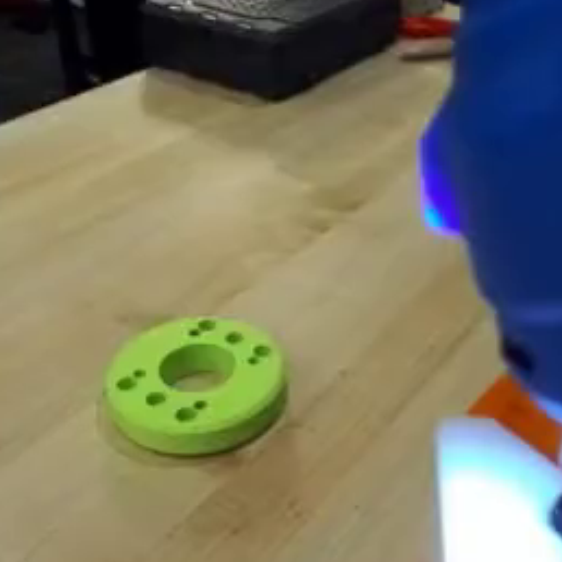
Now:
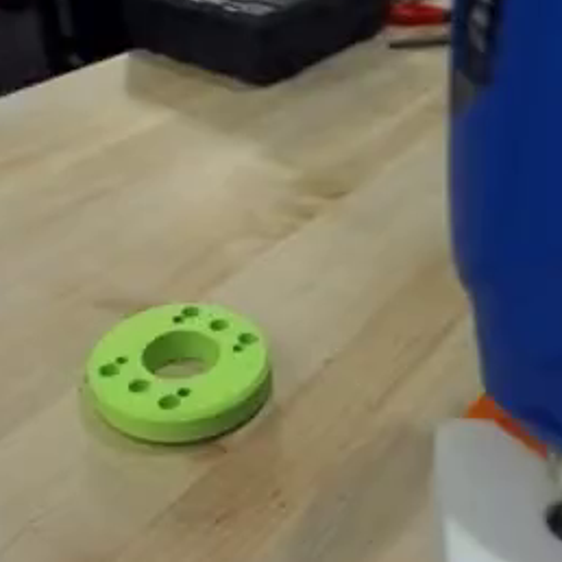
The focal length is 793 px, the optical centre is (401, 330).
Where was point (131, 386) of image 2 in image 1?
[148, 399]
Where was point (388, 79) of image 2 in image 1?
[401, 92]
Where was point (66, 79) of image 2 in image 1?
[83, 98]
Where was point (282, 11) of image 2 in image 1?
[295, 28]
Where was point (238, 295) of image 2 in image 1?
[253, 308]
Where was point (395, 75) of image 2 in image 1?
[408, 88]
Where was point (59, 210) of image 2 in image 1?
[78, 226]
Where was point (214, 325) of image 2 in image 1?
[230, 338]
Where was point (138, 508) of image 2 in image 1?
[156, 519]
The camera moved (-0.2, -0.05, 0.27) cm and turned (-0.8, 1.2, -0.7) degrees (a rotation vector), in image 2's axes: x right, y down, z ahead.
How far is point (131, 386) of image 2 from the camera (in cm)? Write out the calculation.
Match in image 1: (148, 399)
Lens distortion: small
Corrected for the turn = (148, 399) rotated by (0.8, -1.2, 0.7) degrees = (129, 385)
Disparity in x = 129 - 131 = -2 px, too small to triangulate
Estimated depth ≈ 38.1 cm
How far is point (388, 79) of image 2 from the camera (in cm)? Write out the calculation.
Match in image 1: (401, 92)
Lens distortion: small
Corrected for the turn = (401, 92) rotated by (0.8, -1.2, 0.7) degrees = (387, 80)
Disparity in x = 387 - 388 = -1 px, too small to triangulate
Estimated depth ≈ 75.8 cm
